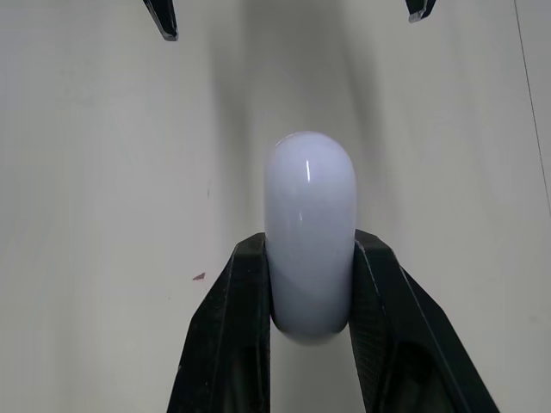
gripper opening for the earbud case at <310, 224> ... 2.0 centimeters.
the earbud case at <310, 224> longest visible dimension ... 4.9 centimeters.
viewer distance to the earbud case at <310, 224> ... 7.1 centimeters.
